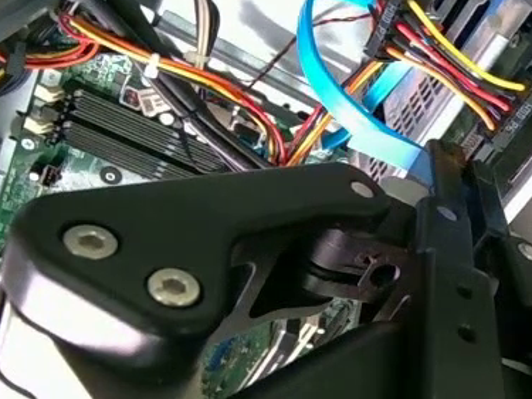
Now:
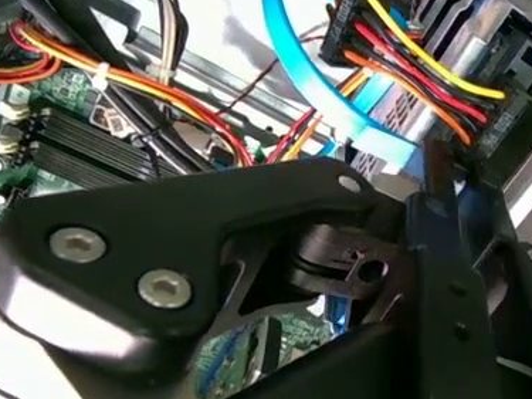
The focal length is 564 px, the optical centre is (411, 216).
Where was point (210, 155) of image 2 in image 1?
[235, 132]
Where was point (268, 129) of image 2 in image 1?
[286, 107]
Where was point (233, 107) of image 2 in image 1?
[253, 86]
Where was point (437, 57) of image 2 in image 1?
[460, 49]
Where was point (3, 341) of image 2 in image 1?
on the gripper
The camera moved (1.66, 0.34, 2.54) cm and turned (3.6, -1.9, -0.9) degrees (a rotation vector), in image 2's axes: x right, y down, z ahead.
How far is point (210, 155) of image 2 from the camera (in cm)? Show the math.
Same point in image 1: (235, 132)
Lens distortion: small
Without the rotation = (235, 132) rotated by (-3.6, 1.9, 0.9) degrees = (258, 166)
Parallax in x = 258 - 210 = 48 px
Pixels from centre = 258 - 411 = -153 px
Depth = (focal length * move right - pixels from centre * move ahead) / parallax = (564 * 1.66 - (-153) * 2.54) / 48 = (936.24 - (-388.62)) / 48 = 1324.86 / 48 = 27.6 cm
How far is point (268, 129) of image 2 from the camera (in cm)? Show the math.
Same point in image 1: (286, 107)
Lens distortion: small
Without the rotation = (286, 107) rotated by (-3.6, 1.9, 0.9) degrees = (308, 142)
Parallax in x = 308 - 268 = 40 px
Pixels from centre = 308 - 411 = -103 px
Depth = (focal length * move right - pixels from centre * move ahead) / parallax = (564 * 1.66 - (-103) * 2.54) / 40 = (936.24 - (-261.62)) / 40 = 1197.86 / 40 = 29.9 cm
